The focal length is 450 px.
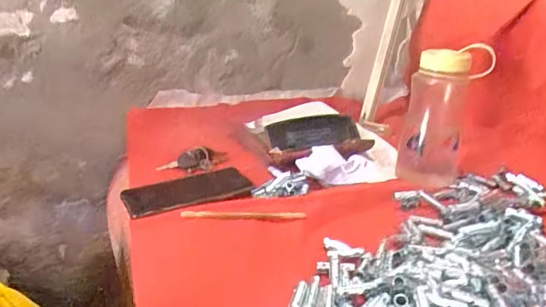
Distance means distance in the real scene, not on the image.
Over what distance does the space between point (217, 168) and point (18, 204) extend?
1.201 ft

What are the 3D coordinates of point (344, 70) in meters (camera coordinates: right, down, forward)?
(0.149, -0.173, 0.937)

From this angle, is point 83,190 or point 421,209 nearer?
point 421,209

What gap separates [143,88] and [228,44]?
19.0 cm

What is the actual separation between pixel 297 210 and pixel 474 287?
218 millimetres

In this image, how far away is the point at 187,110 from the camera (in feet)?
2.665

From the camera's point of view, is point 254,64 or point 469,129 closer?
point 469,129

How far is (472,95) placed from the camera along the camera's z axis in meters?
0.779

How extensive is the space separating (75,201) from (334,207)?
492 mm

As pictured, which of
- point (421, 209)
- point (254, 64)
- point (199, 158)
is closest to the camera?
point (421, 209)

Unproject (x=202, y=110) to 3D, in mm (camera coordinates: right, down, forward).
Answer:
(-127, -77, 815)

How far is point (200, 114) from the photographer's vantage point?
0.817 m

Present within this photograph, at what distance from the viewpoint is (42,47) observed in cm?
72.1

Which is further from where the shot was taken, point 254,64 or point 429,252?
point 254,64

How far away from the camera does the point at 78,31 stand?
76.0cm

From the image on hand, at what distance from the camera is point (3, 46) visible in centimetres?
69.0

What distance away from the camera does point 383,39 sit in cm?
89.4

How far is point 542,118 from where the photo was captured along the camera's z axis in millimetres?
694

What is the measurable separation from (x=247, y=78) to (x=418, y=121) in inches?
16.25

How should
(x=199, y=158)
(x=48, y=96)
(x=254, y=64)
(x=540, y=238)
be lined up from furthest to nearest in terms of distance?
(x=254, y=64) → (x=48, y=96) → (x=199, y=158) → (x=540, y=238)

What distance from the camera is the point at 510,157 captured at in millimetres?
723

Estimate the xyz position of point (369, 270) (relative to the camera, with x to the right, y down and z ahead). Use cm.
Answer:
(9.6, 11.7, 45.0)

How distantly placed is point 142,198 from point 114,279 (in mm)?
340
